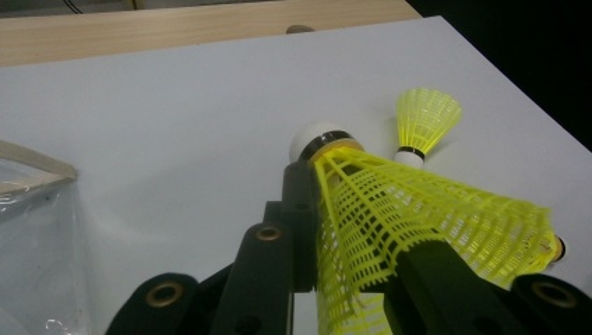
Input: What gripper opening do I need for the yellow plastic shuttlecock located at (427, 109)?
Output: 1.9 inches, roughly.
Input: The yellow plastic shuttlecock located at (427, 109) is how far from the camera?
Output: Roughly 11.1 inches.
